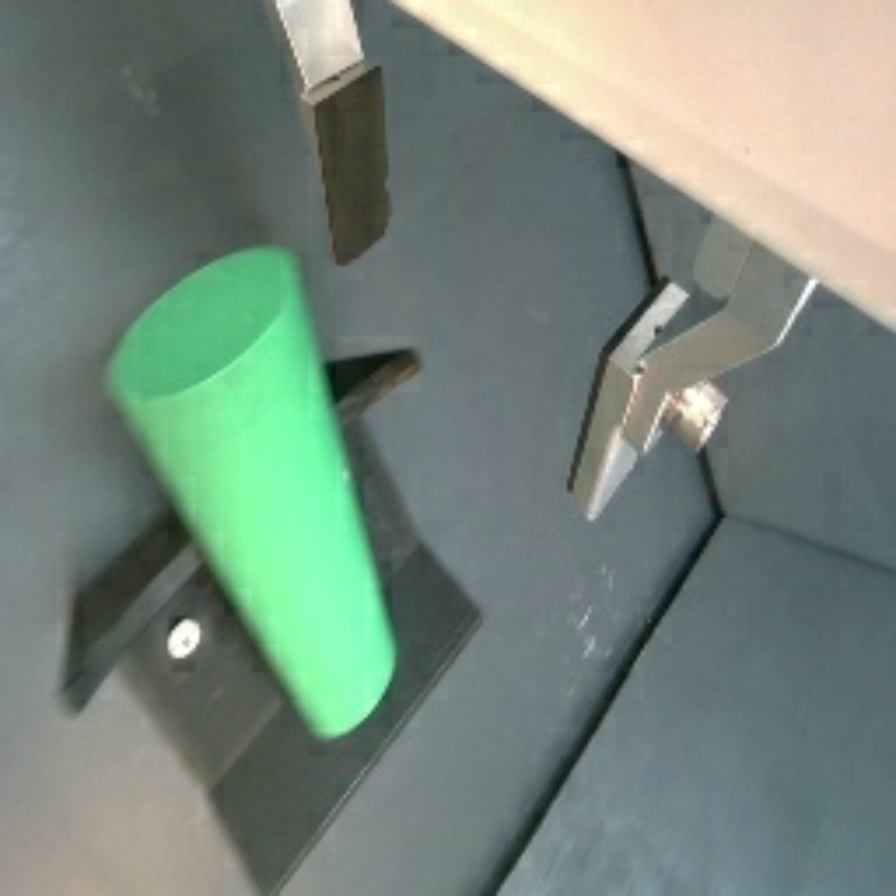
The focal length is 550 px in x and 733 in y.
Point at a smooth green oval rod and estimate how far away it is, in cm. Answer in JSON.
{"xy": [222, 383], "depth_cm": 11.0}
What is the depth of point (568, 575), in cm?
32.6
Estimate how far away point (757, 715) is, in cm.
33.8
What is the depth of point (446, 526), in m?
0.278
